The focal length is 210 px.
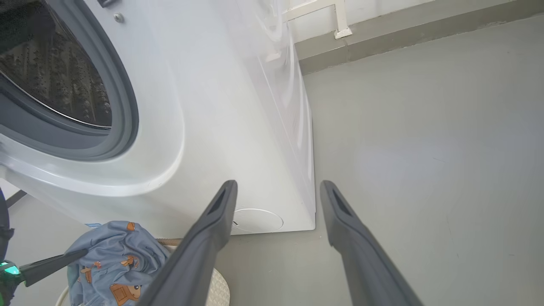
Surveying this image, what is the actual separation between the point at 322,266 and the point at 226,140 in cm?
28.3

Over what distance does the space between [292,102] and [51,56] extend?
1.771 feet

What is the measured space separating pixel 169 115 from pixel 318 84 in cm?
61.9

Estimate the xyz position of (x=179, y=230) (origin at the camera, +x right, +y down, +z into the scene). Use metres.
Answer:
(-0.209, 0.179, 0.459)

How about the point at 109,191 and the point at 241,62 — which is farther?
the point at 109,191

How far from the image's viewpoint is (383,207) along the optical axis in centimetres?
39.0

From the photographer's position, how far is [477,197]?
33.9 centimetres

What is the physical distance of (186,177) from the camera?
297 millimetres

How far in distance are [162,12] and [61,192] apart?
0.426m

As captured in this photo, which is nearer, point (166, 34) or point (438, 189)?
point (166, 34)

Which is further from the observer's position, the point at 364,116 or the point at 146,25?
the point at 364,116

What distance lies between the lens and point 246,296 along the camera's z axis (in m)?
0.373

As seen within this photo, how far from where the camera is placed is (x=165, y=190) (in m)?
0.331

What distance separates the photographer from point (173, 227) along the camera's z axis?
44.9cm

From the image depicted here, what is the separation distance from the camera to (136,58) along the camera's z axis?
0.646ft

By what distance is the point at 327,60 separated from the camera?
77.1cm

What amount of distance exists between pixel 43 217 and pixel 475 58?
1.465 meters

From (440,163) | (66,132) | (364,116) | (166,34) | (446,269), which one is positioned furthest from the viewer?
(364,116)

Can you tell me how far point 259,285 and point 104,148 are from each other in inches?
13.59

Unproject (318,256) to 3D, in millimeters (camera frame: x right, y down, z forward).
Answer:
(82, 192, 374)

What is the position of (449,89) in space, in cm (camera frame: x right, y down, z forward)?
(45.9, -15.9, 52.7)

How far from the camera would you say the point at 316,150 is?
1.803ft

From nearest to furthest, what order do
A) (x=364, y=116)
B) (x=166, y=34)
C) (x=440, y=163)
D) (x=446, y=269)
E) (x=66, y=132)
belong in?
(x=166, y=34) < (x=446, y=269) < (x=66, y=132) < (x=440, y=163) < (x=364, y=116)
